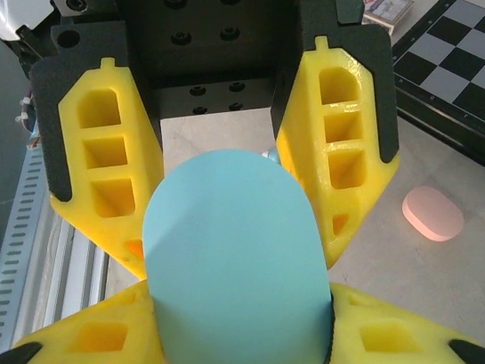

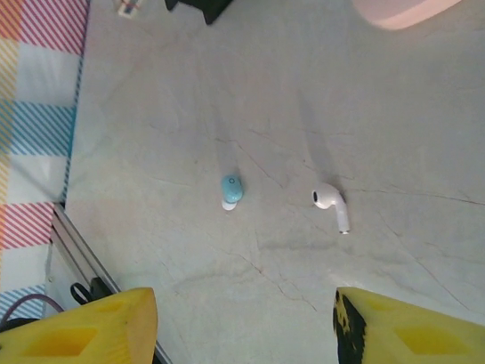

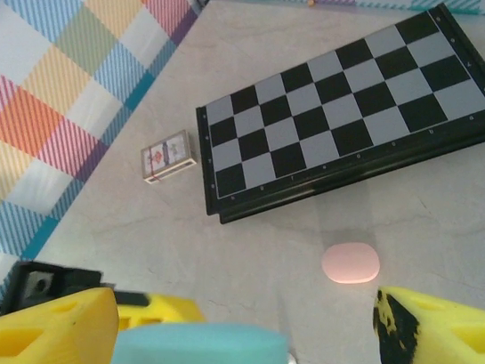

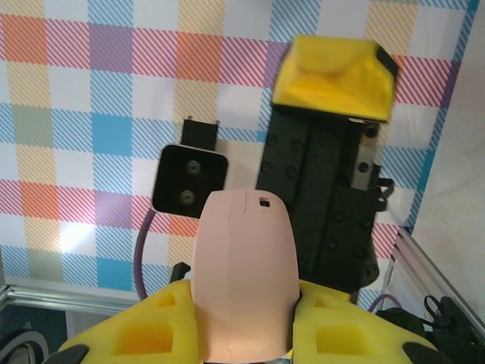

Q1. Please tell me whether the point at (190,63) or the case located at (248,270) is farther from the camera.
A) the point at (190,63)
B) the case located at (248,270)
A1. A

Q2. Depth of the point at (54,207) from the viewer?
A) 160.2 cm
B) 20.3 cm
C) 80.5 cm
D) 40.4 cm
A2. C

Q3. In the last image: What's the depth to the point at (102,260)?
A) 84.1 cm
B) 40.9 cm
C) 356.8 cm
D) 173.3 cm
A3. A

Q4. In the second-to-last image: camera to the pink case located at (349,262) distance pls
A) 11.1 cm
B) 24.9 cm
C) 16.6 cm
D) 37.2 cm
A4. D

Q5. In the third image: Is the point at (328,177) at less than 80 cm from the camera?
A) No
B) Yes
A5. B

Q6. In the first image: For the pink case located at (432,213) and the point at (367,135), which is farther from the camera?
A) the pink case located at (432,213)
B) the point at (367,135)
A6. A

